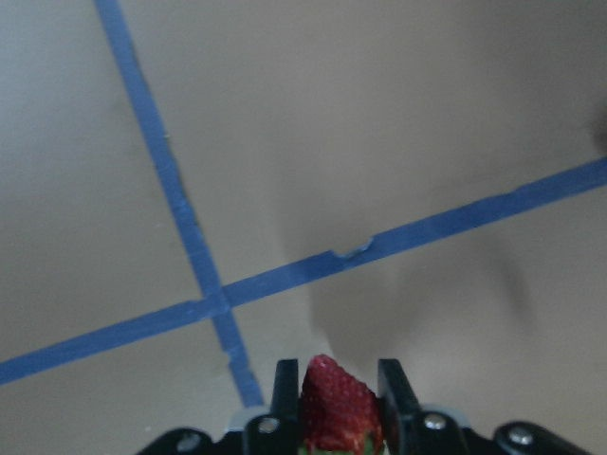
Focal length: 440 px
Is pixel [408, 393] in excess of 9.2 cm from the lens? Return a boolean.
true
